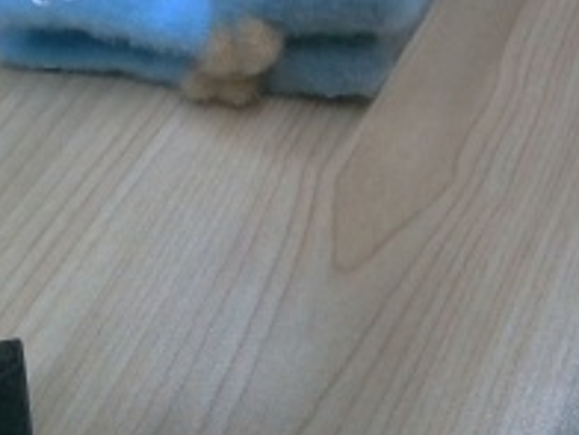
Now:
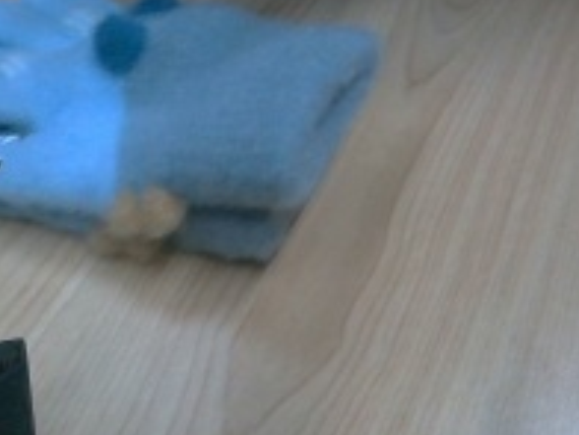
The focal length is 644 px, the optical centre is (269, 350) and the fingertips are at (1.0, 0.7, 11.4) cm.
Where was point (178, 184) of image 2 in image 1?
[275, 11]
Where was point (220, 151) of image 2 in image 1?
out of view
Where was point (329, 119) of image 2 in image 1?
out of view
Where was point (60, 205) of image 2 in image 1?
[150, 41]
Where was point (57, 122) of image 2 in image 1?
out of view
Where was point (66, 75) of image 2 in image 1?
out of view
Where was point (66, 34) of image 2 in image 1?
out of view
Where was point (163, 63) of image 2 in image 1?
out of view
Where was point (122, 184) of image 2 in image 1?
[216, 15]
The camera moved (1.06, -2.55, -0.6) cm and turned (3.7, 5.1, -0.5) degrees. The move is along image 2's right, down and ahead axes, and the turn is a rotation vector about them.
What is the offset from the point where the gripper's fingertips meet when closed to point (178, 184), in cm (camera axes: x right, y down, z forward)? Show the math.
In image 1: (275, 11)
Lens distortion: small
With the camera's turn undone = (275, 11) rotated by (-3.7, -5.1, 0.5) degrees = (221, 61)
Shift in y = 61 - 184 = -123 px
Pixels from centre = 61 - 350 = -289 px
Depth = (focal length * move down - pixels from centre * move ahead) / shift = (644 * (-2.55) - (-289) * (-0.6)) / (-123) = (-1642.2 - 173.4) / (-123) = -1815.6 / (-123) = 14.8 cm
Right of the camera = (x - centre x) * depth / focal length = (178 - 269) * 14.8 / 644 = -2.1 cm
Down from the camera = (y - centre y) * depth / focal length = (184 - 350) * 14.8 / 644 = -3.8 cm
Offset = (right, down, depth) - fingertips = (-2.1, -3.8, 14.8) - (1.0, 0.7, 11.4) = (-3.1, -4.5, 3.4) cm
Between the fingers? no
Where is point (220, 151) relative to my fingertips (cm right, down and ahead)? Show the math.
In image 1: out of view, so can't triangulate
Depth: about 13.5 cm
Right of the camera = (x - centre x) * depth / focal length = (220 - 269) * 13.5 / 644 = -1.0 cm
Down from the camera = (y - centre y) * depth / focal length = (151 - 350) * 13.5 / 644 = -4.2 cm
Offset = (right, down, depth) - fingertips = (-1.0, -4.2, 13.5) - (1.0, 0.7, 11.4) = (-2.0, -4.9, 2.1) cm
Between the fingers? no
